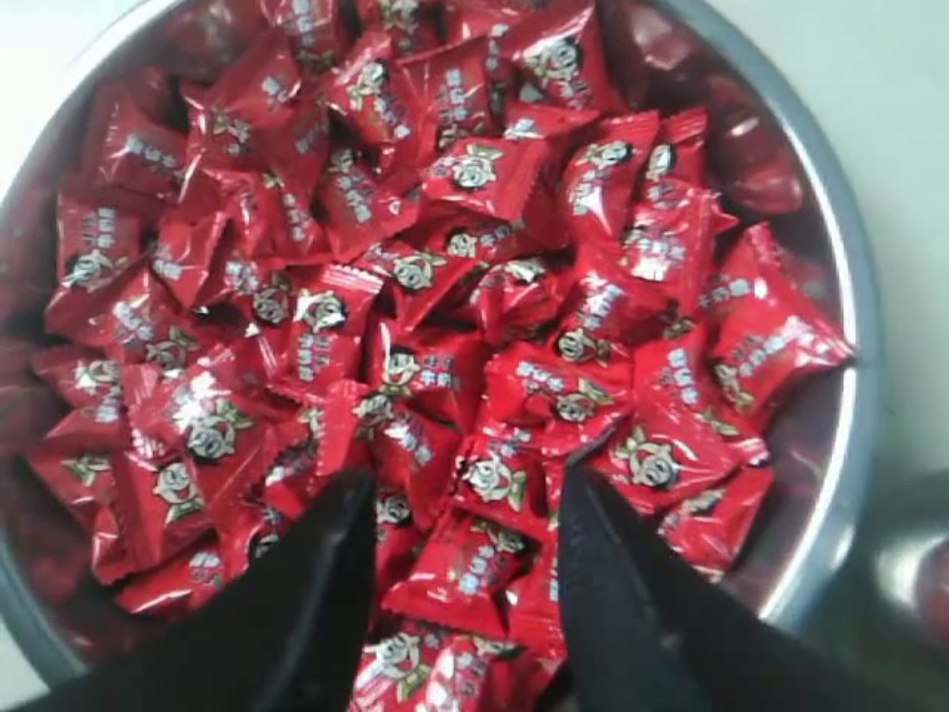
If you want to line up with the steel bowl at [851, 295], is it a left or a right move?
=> The answer is right.
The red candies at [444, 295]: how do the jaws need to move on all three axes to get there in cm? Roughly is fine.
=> Move 1 cm left, 1 cm up and 9 cm forward.
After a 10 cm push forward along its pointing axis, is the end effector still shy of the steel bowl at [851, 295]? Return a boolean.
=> false
